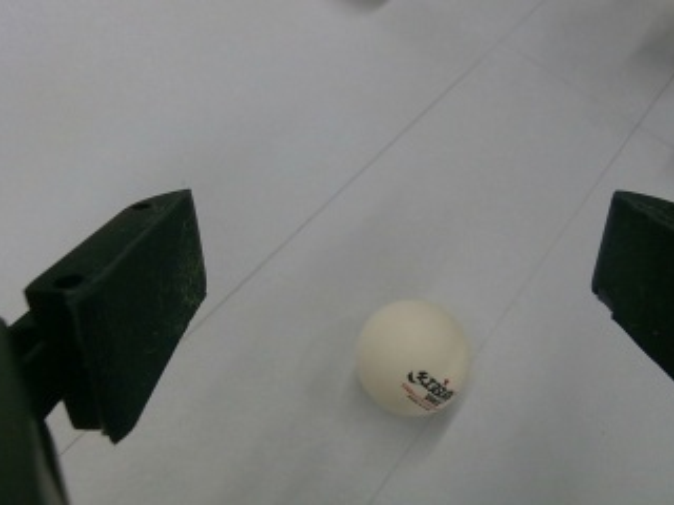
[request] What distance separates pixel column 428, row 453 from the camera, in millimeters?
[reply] Roughly 166 millimeters
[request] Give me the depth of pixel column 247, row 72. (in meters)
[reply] Roughly 0.246 meters
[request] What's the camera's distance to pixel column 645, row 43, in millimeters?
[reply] Roughly 275 millimeters
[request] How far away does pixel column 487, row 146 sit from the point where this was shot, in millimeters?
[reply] Roughly 231 millimeters
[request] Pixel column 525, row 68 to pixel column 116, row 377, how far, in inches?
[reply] Roughly 10.6 inches
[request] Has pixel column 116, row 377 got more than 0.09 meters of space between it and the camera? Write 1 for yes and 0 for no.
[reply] 0
